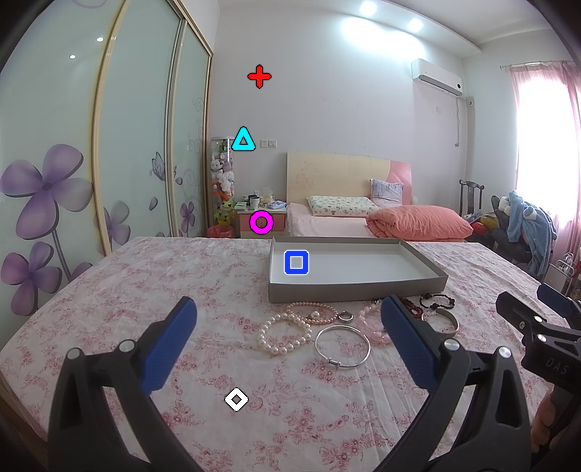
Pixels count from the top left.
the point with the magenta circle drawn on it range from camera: 2.12 m
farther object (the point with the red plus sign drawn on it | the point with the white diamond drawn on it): The point with the red plus sign drawn on it
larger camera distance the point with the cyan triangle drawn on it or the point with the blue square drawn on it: The point with the cyan triangle drawn on it
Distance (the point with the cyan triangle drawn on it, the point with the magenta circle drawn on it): 0.94 m
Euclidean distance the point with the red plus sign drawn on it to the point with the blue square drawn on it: 2.37 m
